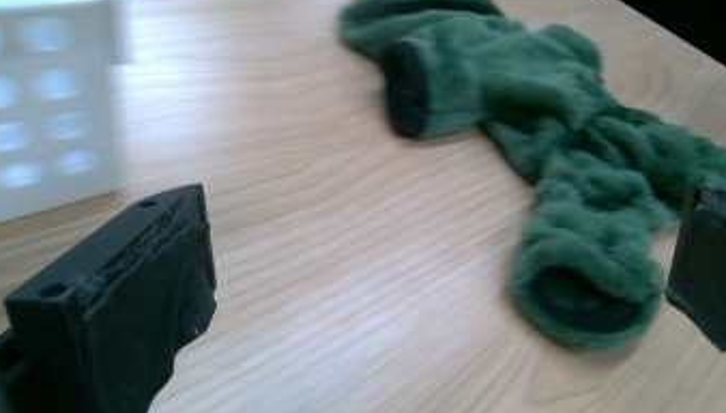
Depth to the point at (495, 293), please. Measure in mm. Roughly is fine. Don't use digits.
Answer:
One hundred eighty-eight millimetres.
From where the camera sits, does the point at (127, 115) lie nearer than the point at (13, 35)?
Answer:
Nope.
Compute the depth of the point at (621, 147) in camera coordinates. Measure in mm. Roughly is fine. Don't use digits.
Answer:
Two hundred forty-six millimetres.
